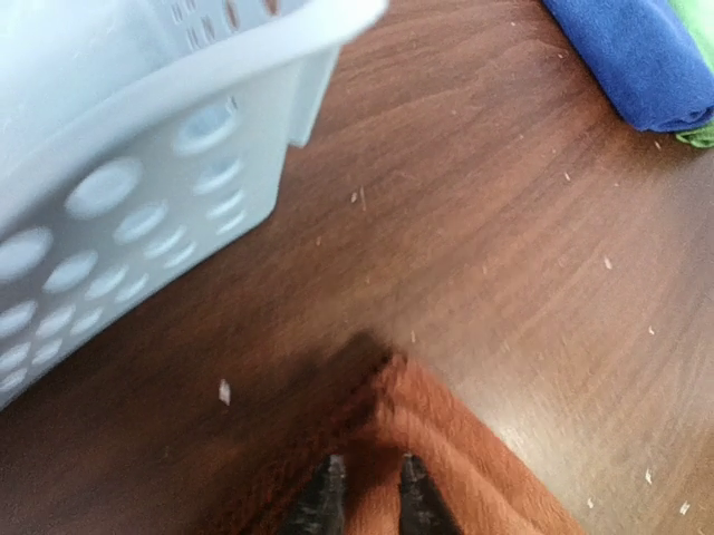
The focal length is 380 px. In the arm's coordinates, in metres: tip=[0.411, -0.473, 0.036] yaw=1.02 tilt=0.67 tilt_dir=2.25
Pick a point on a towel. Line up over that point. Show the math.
Towel: at (468, 467)
Going straight down, the gripper lands at: (365, 467)
Offset right in the picture ~ 0.032 m
Offset up in the picture ~ -0.003 m
Picture right, in the arm's axes = (cos(yaw), sin(yaw)) = (cos(1.02), sin(1.02)) = (0.523, 0.852)
Picture up, in the arm's axes = (-sin(yaw), cos(yaw)) = (-0.852, 0.523)
Move = offset right * picture right + offset up * picture up = 0.032 * (0.523, 0.852) + (-0.003) * (-0.852, 0.523) = (0.019, 0.026) m
Goal = tip + move = (0.411, -0.473) + (0.019, 0.026) = (0.430, -0.447) m
Distance to move = sqrt(0.019**2 + 0.026**2) = 0.032 m
Lined up to begin with (within 0.02 m)? 0.032 >= 0.02, so no
